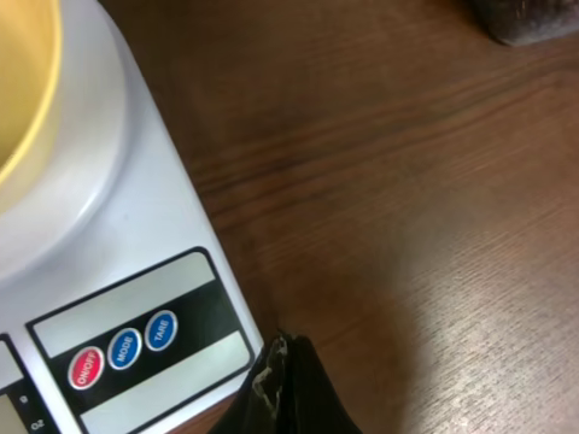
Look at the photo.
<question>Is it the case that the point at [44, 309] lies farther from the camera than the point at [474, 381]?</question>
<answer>No</answer>
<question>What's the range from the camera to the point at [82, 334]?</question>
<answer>5.7 in, roughly.</answer>
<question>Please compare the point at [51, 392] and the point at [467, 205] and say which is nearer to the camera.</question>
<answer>The point at [51, 392] is closer to the camera.</answer>
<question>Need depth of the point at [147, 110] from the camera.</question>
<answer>Maybe 6.4 in.</answer>
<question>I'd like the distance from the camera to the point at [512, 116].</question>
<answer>Maybe 9.8 in.</answer>
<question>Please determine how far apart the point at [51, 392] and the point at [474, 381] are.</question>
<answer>7.9 in or so.</answer>
